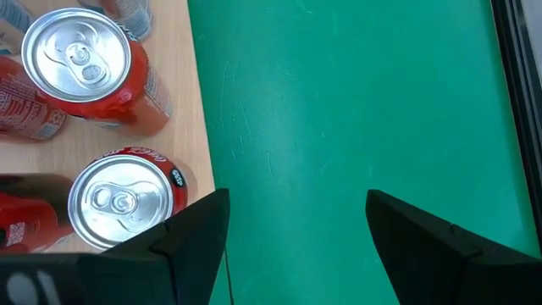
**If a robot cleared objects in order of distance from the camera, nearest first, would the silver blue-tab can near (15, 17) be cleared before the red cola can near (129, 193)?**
no

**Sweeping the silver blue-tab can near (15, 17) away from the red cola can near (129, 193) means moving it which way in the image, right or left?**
left

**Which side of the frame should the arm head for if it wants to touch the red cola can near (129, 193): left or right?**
left

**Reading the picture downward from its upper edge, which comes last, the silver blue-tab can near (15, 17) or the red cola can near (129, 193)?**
the red cola can

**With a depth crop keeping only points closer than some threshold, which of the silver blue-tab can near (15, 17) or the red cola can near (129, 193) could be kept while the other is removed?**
the red cola can

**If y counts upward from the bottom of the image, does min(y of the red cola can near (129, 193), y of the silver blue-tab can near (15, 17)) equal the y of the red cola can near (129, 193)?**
yes

